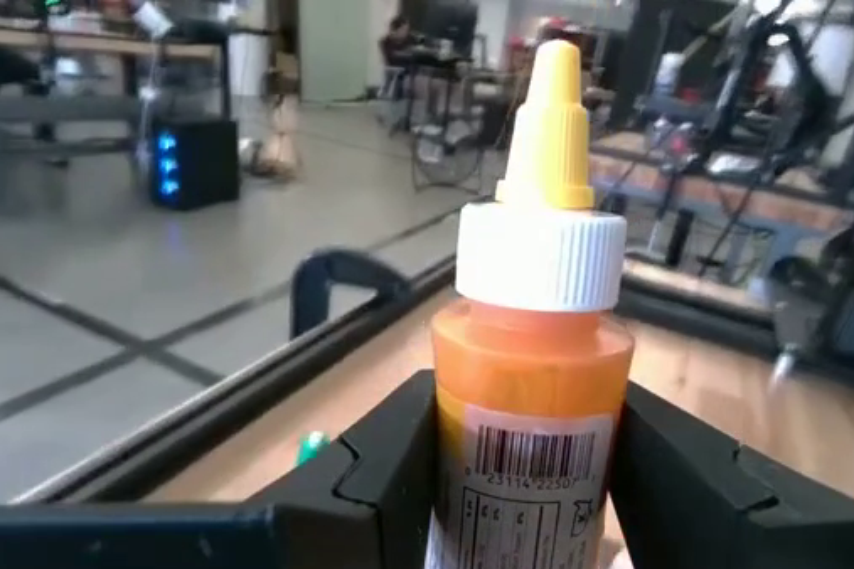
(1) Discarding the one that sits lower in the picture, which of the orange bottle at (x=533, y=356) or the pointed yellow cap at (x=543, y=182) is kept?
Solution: The pointed yellow cap
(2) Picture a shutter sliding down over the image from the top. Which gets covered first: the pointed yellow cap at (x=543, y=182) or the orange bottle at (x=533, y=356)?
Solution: The pointed yellow cap
